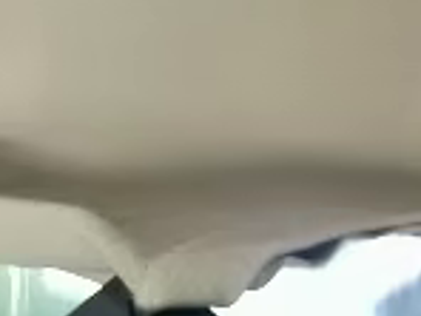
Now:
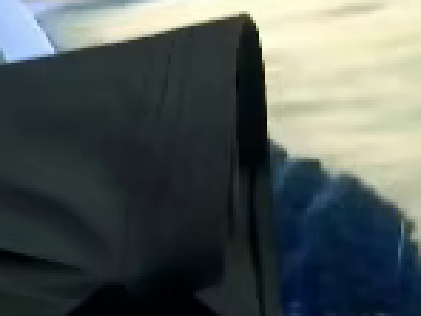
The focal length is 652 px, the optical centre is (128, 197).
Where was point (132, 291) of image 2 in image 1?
on the gripper
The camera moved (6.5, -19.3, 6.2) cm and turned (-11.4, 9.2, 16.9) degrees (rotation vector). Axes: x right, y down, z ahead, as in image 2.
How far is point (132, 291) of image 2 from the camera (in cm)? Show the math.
Match in image 1: it moves with the camera, so can't triangulate
Estimated depth: about 14.7 cm
